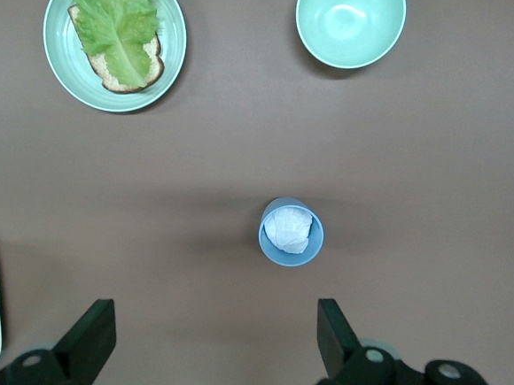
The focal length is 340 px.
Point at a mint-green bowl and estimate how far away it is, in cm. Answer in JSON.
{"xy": [352, 0], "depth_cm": 45.8}
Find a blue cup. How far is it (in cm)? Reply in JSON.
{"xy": [281, 257], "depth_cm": 45.8}
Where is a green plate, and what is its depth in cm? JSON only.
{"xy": [68, 61], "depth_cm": 48.9}
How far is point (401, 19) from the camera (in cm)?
42.4
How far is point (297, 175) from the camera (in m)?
0.515
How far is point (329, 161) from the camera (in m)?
0.510
